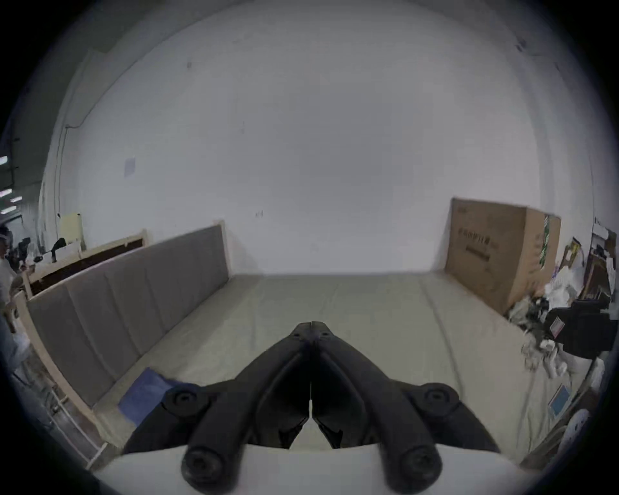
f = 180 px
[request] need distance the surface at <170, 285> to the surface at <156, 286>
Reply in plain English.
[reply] I get 7.6 cm.
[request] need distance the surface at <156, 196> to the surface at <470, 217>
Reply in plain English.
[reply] I get 224.8 cm.
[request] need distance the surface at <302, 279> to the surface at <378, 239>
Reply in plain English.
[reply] I get 52.0 cm.
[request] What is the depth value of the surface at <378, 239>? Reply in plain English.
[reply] That's 106.4 cm.
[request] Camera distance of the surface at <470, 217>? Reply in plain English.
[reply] About 78.1 cm from the camera.
